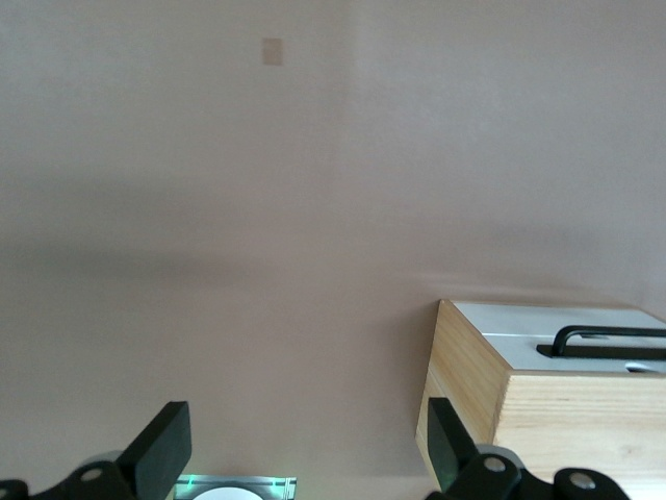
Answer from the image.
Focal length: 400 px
What distance is point [502, 445] from the camera at? A rough figure will do. Write numbers in words.
=> forty-three centimetres
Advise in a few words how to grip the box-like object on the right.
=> Grasp it by the black handle
What's the as-the-crow-flies distance from the spot @ [541, 411] to point [37, 251]? A rough figure will do. Write numbers in words.
=> sixty-three centimetres
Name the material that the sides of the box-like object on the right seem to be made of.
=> Light-coloured wood
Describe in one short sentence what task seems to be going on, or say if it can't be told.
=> The gripper is open near a box-like object and holds nothing, so the exact task can't be told.
what's the real distance the handle @ [614, 331] to point [251, 149]
A rough figure will do. Write numbers in words.
=> forty-nine centimetres
How far back from the lens is point [107, 48]? A rough figure will do. Write numbers in words.
=> forty-six centimetres
